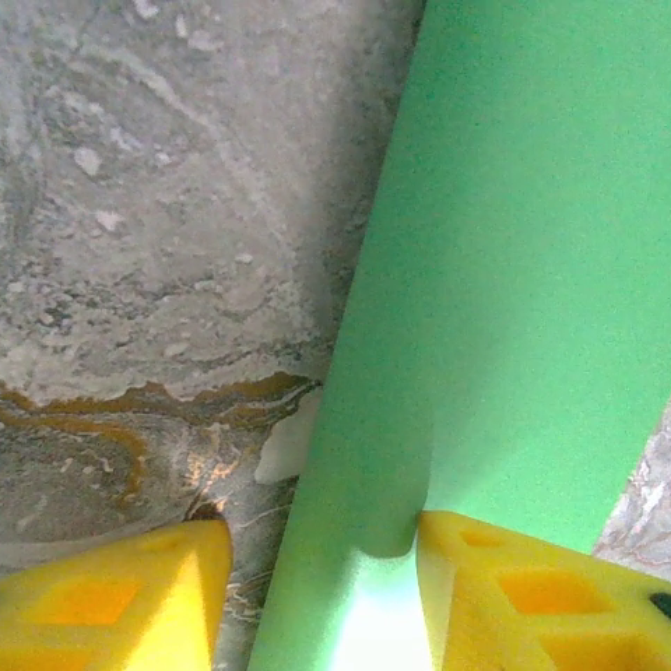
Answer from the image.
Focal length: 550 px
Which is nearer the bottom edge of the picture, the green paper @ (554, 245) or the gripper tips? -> The gripper tips are nearer the bottom of the picture than the green paper @ (554, 245).
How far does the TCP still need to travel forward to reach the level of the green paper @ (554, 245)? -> About 0.011 m, forward only.
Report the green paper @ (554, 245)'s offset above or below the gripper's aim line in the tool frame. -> Move the gripper 0.049 m up.
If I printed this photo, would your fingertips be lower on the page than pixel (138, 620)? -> No.
